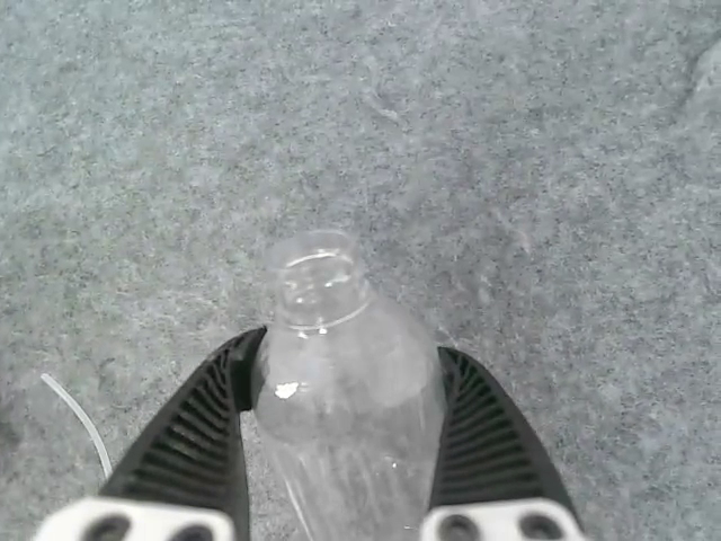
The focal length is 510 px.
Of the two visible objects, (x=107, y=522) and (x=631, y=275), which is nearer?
(x=107, y=522)

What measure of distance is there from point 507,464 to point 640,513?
0.550ft

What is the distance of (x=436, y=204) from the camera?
0.880 ft

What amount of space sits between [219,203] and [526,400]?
188 mm

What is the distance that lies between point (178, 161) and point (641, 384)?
26.6 centimetres

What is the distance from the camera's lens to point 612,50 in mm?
297

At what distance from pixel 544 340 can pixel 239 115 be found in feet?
0.69

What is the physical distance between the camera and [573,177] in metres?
0.27

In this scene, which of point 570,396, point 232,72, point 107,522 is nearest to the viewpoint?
point 107,522

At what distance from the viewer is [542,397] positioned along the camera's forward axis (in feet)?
0.76

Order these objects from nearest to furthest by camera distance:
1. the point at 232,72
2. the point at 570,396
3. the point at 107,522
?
the point at 107,522
the point at 570,396
the point at 232,72

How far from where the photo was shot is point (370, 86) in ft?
0.97

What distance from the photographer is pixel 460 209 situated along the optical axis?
267 millimetres

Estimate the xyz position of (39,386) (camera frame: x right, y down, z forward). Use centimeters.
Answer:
(-16.6, 5.7, 25.5)

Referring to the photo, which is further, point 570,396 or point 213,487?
point 570,396

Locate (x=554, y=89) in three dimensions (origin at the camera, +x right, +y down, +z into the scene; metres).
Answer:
(0.104, -0.103, 0.290)

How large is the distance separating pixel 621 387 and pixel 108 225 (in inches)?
10.79

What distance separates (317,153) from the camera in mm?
284

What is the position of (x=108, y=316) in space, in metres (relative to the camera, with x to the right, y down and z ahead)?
(-0.136, 0.023, 0.264)

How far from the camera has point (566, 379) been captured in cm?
23.4

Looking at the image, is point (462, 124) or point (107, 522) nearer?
point (107, 522)

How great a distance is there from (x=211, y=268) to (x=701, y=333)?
0.24m

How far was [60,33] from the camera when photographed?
33.3 cm
